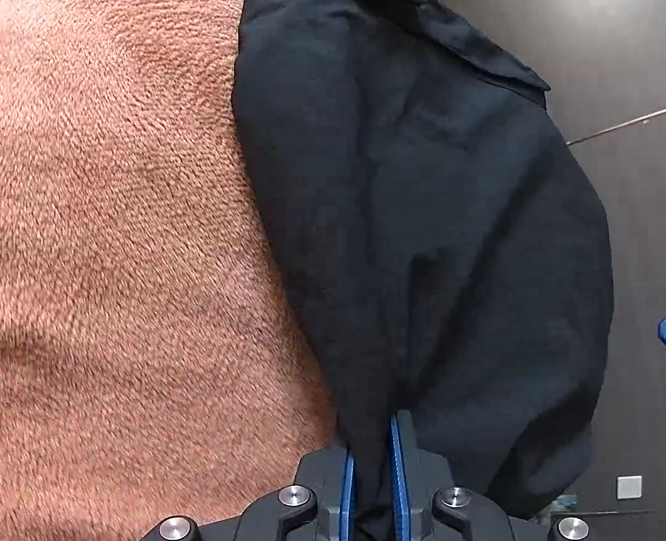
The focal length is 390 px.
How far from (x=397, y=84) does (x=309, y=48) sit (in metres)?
0.050

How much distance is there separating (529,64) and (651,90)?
0.342 meters

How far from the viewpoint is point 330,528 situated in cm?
6.6

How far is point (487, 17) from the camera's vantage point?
890 millimetres

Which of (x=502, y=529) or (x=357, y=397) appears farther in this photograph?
(x=357, y=397)

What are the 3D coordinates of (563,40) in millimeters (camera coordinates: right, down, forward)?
(583, -644, 759)

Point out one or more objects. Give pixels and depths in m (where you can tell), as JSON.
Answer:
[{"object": "brown bedspread", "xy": [53, 236]}, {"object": "black pants", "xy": [417, 211], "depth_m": 0.141}]

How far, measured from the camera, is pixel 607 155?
75.1 centimetres

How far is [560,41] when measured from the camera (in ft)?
2.509

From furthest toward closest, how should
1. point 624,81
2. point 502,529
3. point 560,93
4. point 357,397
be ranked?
point 560,93
point 624,81
point 357,397
point 502,529

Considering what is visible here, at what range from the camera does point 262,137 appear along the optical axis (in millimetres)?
111

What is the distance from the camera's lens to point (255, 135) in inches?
4.35

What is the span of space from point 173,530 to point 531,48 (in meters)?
1.167

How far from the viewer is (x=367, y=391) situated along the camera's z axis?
0.103 m

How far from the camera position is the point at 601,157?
76.5 cm

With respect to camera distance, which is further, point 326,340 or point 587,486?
point 587,486

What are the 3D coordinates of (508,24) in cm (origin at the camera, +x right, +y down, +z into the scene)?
(47.0, -72.6, 85.3)

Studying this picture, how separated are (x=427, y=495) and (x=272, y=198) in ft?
0.290
